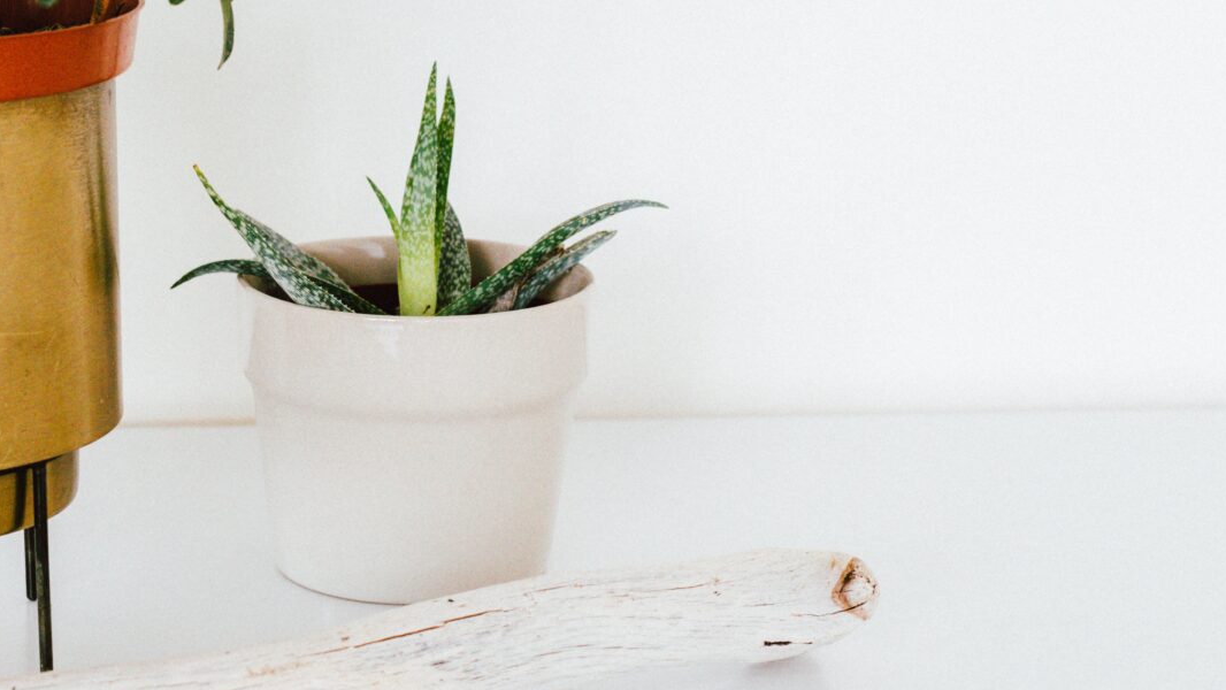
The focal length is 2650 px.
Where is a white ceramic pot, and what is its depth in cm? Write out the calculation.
Pixel: (411, 434)
Opposite edges: (284, 569), (576, 268)
Size in the image = sqrt((576 - 284)^2 + (569 - 268)^2) = 419 px
True size: about 14.9 cm
Depth = focal length * true size / size in the image = 2650 * 14.9 / 419 = 94.2 cm
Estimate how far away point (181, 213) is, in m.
1.14
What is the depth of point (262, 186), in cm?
114.5
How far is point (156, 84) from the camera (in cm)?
112.7
